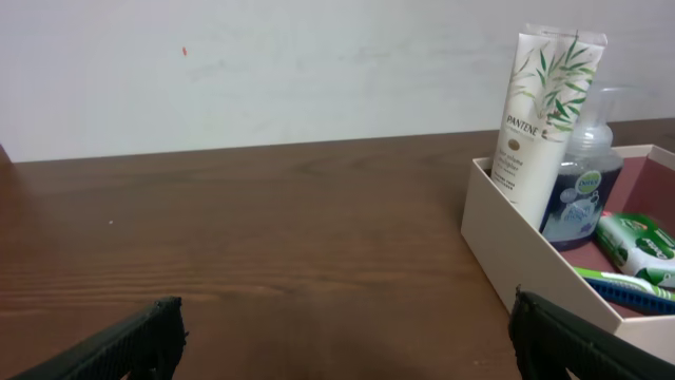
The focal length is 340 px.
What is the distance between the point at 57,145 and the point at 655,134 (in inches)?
40.53

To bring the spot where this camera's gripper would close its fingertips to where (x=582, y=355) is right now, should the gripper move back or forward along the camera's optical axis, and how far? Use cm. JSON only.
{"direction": "back", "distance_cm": 3.4}

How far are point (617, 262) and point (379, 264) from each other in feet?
0.723

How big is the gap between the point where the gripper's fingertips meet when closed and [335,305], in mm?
222

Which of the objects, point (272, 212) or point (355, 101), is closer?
point (272, 212)

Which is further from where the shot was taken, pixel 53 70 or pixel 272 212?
pixel 53 70

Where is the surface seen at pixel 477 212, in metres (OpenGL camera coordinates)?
(0.134, -0.021, -0.333)

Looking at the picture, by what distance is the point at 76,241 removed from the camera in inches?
15.84

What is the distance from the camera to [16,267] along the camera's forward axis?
367 millimetres

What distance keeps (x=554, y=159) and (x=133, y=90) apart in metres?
0.591

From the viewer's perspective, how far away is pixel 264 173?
20.73 inches

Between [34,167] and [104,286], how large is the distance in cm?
40.6

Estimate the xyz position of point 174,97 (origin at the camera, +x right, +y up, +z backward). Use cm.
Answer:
(-27.1, 15.3, -55.8)

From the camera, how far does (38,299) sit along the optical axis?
32.7cm

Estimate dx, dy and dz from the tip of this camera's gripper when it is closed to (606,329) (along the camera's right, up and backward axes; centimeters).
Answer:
(14.2, -4.0, -8.4)

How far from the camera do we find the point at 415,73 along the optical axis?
561 mm

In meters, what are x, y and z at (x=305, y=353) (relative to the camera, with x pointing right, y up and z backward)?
(-0.027, -0.127, -0.267)

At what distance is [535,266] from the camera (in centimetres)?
23.9

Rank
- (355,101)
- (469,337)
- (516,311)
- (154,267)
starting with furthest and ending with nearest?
(355,101)
(154,267)
(469,337)
(516,311)

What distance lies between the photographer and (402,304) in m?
0.303

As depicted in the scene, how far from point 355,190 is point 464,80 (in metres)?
0.281

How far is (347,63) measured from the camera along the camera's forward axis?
547 mm

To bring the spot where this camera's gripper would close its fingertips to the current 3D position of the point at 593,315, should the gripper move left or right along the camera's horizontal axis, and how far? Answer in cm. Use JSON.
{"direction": "right", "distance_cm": 14.1}

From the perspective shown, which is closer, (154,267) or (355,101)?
(154,267)

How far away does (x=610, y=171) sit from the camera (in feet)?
0.983

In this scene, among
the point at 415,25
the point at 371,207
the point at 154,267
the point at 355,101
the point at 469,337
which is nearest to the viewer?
the point at 469,337

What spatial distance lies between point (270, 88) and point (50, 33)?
0.324 metres
